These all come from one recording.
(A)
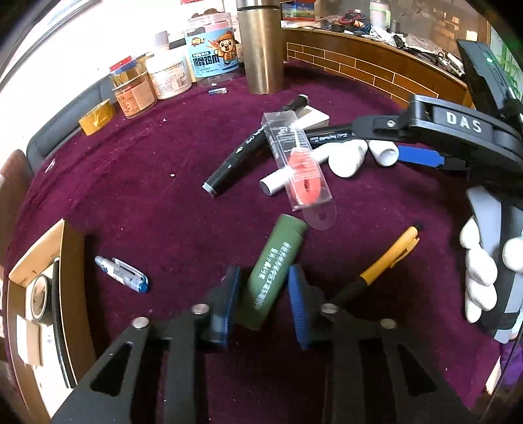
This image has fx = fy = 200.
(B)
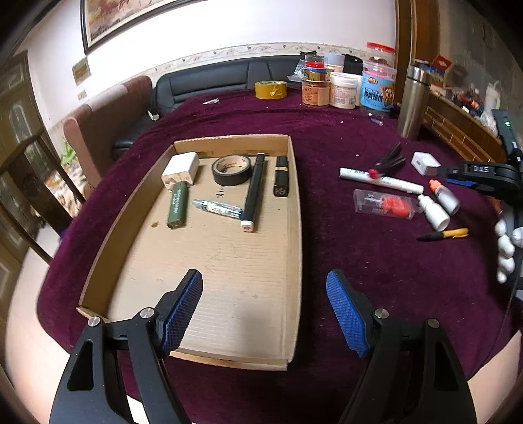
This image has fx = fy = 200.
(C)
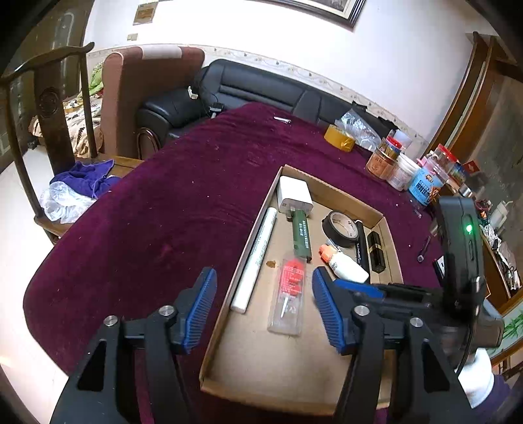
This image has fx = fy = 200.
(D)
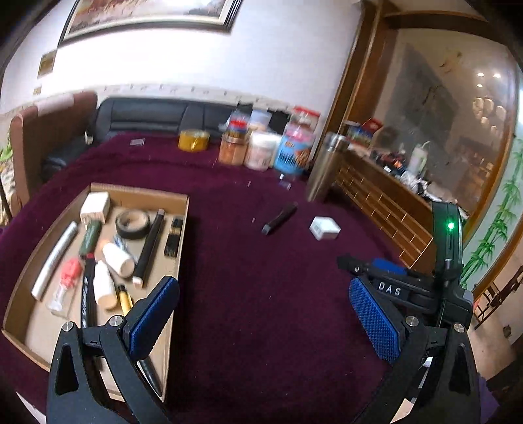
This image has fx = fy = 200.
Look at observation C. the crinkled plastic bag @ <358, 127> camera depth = 1247 millimetres
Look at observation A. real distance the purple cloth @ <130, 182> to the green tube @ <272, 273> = 194 millimetres
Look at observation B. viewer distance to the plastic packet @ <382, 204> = 219 millimetres
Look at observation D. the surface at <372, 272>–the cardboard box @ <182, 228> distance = 241 millimetres
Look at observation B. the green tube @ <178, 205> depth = 233 millimetres
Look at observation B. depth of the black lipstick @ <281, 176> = 251 millimetres
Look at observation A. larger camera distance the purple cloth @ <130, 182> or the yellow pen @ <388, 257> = The purple cloth
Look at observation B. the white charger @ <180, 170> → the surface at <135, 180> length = 120 millimetres
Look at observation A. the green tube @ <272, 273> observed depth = 119 millimetres
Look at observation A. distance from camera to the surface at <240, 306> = 112 millimetres
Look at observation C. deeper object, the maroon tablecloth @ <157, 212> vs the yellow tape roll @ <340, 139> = The yellow tape roll
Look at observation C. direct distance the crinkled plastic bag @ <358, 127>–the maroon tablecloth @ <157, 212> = 1496 millimetres
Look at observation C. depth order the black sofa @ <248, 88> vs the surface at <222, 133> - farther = The black sofa @ <248, 88>
